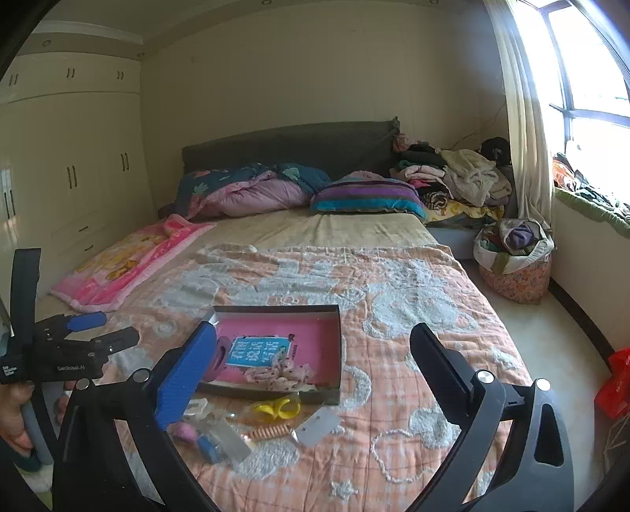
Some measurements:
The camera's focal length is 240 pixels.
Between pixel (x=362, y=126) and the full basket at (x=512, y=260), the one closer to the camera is the full basket at (x=512, y=260).
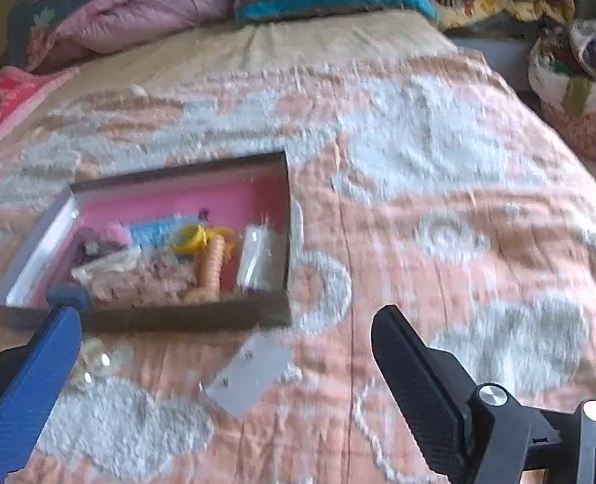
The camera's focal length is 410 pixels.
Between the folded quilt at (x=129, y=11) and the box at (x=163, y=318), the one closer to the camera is the box.
